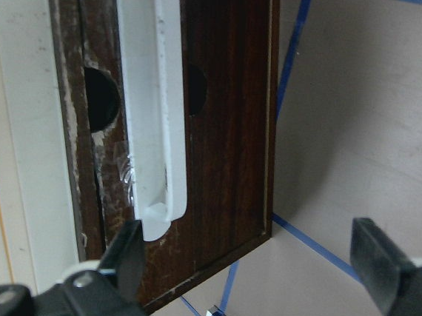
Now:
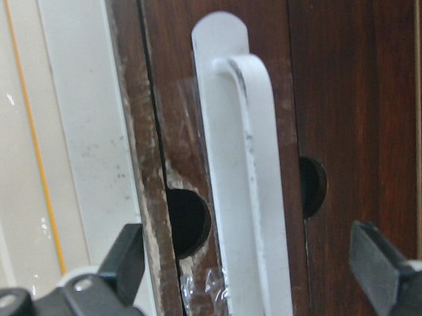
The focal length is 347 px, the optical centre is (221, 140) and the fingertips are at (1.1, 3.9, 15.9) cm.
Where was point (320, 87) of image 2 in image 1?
[204, 11]
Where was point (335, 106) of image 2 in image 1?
[215, 29]
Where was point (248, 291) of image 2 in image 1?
[148, 163]
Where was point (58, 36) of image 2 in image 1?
out of view
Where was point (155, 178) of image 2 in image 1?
[76, 54]
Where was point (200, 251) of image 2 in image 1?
[110, 127]
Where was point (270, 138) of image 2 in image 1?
[176, 26]
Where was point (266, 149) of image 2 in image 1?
[173, 33]
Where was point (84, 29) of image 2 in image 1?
out of view
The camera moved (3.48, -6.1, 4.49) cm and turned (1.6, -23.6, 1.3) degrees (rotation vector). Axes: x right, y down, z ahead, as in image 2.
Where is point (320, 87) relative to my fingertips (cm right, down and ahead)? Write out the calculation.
Match in image 1: (204, 11)
Lens distortion: small
With the camera's turn undone = (204, 11) rotated by (-1.6, 23.6, -1.3) degrees = (349, 13)
Parallax in y = 13 - 87 = -74 px
Pixels from centre = 13 - 140 = -127 px
Depth = (focal length * move down - pixels from centre * move ahead) / parallax = (347 * (-6.1) - (-127) * 4.49) / (-74) = (-2116.7 - (-570.23)) / (-74) = -1546.47 / (-74) = 20.9 cm
Right of the camera = (x - centre x) * depth / focal length = (320 - 221) * 20.9 / 347 = 6.0 cm
Down from the camera = (y - centre y) * depth / focal length = (87 - 140) * 20.9 / 347 = -3.2 cm
Offset = (right, down, depth) - fingertips = (6.0, -3.2, 20.9) - (1.1, 3.9, 15.9) = (4.9, -7.1, 5.0) cm
Would closing now pinch that exact spot? no
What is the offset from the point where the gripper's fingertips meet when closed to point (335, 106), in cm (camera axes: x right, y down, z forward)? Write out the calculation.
Match in image 1: (215, 29)
Lens distortion: small
With the camera's turn undone = (215, 29) rotated by (-1.6, 23.6, -1.3) degrees = (362, 30)
Parallax in y = 30 - 106 = -76 px
Pixels from centre = 30 - 140 = -110 px
Depth = (focal length * move down - pixels from centre * move ahead) / parallax = (347 * (-6.1) - (-110) * 4.49) / (-76) = (-2116.7 - (-493.9)) / (-76) = -1622.8 / (-76) = 21.4 cm
Right of the camera = (x - centre x) * depth / focal length = (335 - 221) * 21.4 / 347 = 7.0 cm
Down from the camera = (y - centre y) * depth / focal length = (106 - 140) * 21.4 / 347 = -2.1 cm
Offset = (right, down, depth) - fingertips = (7.0, -2.1, 21.4) - (1.1, 3.9, 15.9) = (5.9, -6.0, 5.5) cm
Would closing now pinch that exact spot? no
